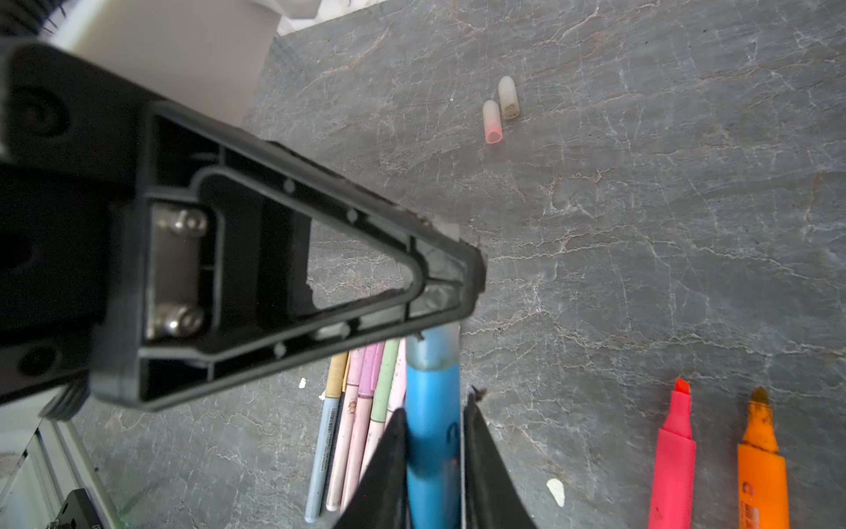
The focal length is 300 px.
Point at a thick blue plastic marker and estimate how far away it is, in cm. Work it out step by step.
Pixel: (433, 385)
Opposite edges: (407, 426), (460, 426)
Size in the image = 460 - 407 = 53 px
True size ≈ 1.4 cm
Distance = focal length · true size / size in the image = 300 · 1.4 / 53 = 7.9 cm
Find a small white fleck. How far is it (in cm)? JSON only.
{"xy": [556, 493], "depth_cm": 17.0}
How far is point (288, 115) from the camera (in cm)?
47.0
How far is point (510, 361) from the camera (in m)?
0.20
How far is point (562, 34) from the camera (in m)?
0.28
